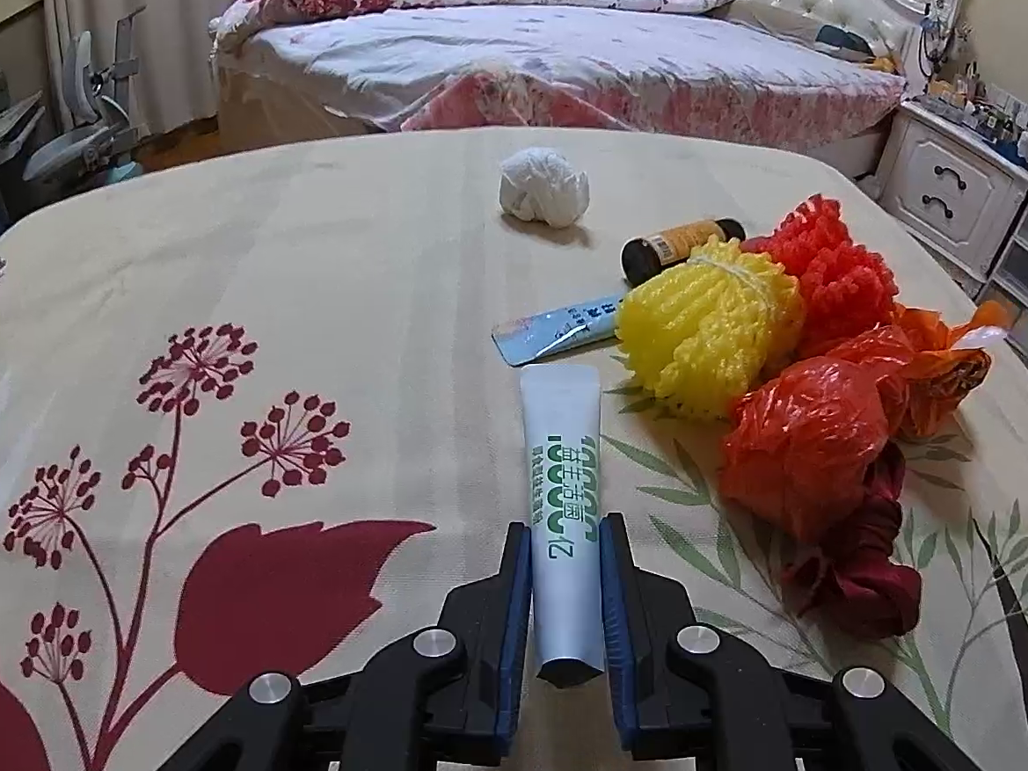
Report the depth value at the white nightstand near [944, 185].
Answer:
Approx. 135.2 centimetres.
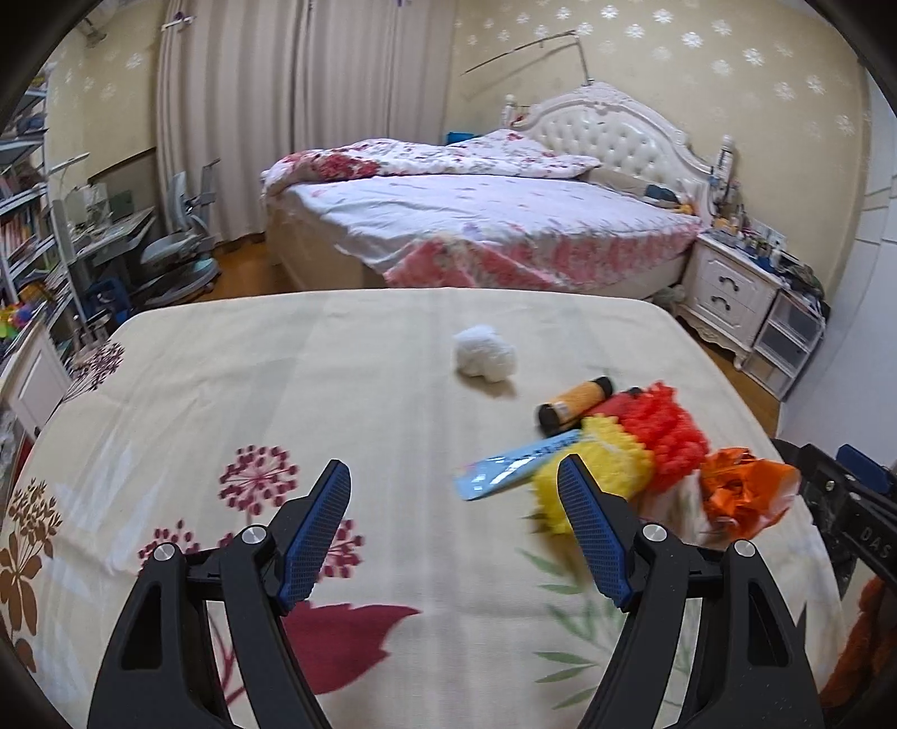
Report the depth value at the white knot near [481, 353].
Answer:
Approx. 25.6 centimetres.
